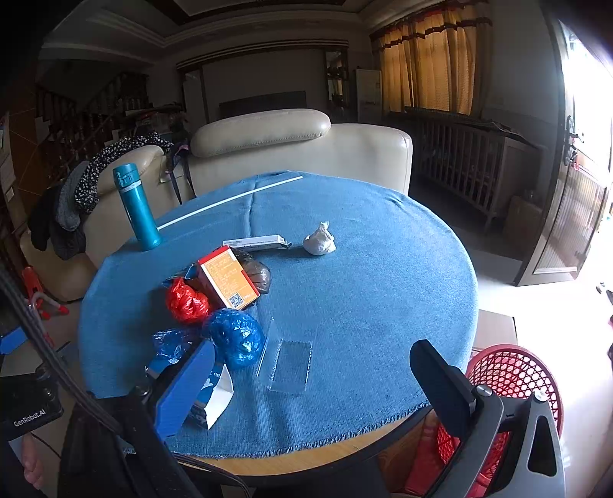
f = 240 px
1. Roughly how far is the spot at [384, 417] from the spot at [427, 87] in the actual scene? Measure in millimetres. Digits only.
3671
2. Where in the image do you see a crumpled blue plastic bag, and how far from the camera (in millimetres)?
[238, 337], 222 mm
3. Estimate the depth separation of the spot at [186, 177] relative to the crumpled red plastic bag at [187, 301]. Measure in millimetres. Digits only.
518
4. What is the direct line distance between the spot at [429, 175] and the spot at [384, 448]? Measure in millimetres. Digits only.
2557
5. Does this frame include the orange cardboard box?
Yes.
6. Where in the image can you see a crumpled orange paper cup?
Crumpled orange paper cup not visible.
